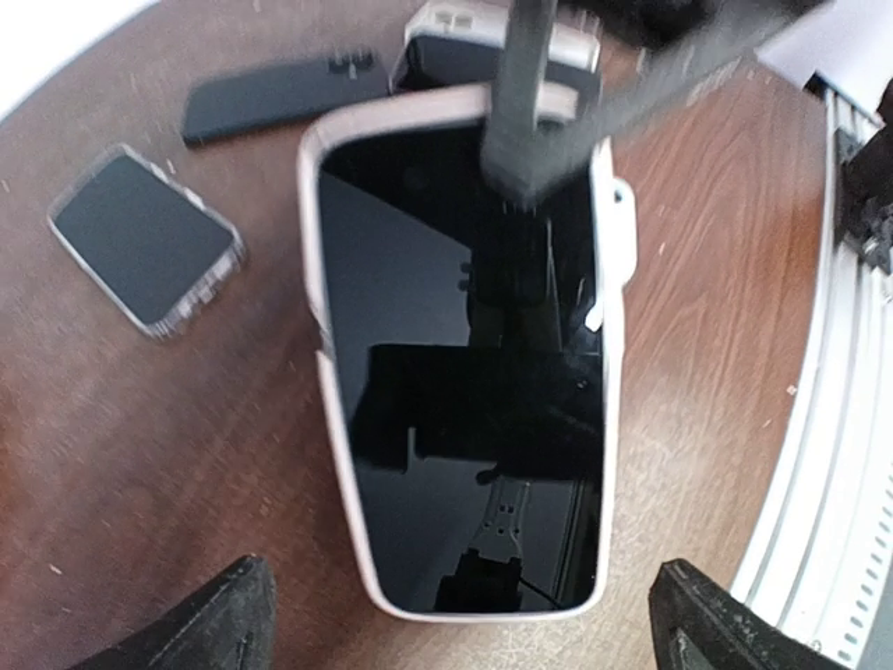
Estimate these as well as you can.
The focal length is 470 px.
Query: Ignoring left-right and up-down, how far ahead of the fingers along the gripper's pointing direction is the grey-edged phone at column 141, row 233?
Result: 0.167 metres
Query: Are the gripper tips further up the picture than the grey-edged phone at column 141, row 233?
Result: no
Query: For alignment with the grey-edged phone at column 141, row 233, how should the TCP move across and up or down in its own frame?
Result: left by 0.186 metres, up by 0.056 metres
